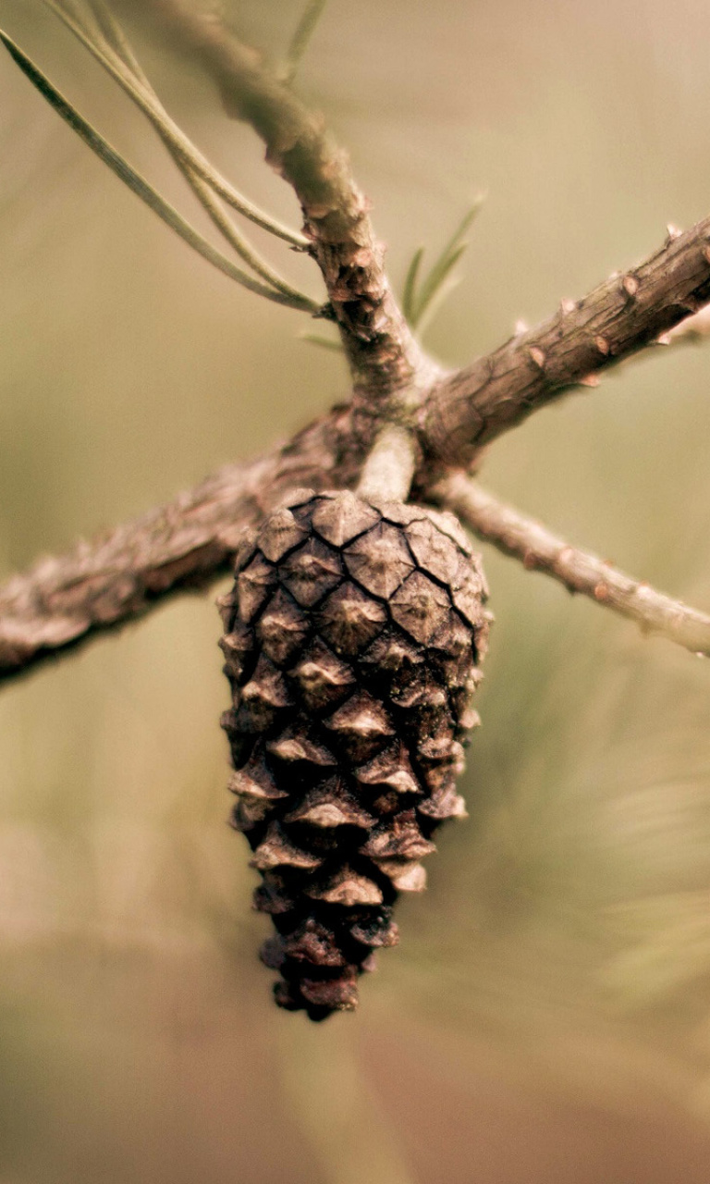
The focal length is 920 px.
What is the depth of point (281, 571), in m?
0.082
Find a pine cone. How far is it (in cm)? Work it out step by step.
Location: (348, 721)
Edge pixels: (320, 1016), (366, 504)
Size in the image = √((366 - 320)² + (1016 - 504)²) = 514 px
Physical size ≈ 4.6 cm
Distance = focal length · physical size / size in the image = 920 · 4.6 / 514 = 8.2 cm
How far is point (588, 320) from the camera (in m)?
0.082
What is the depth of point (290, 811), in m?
0.081
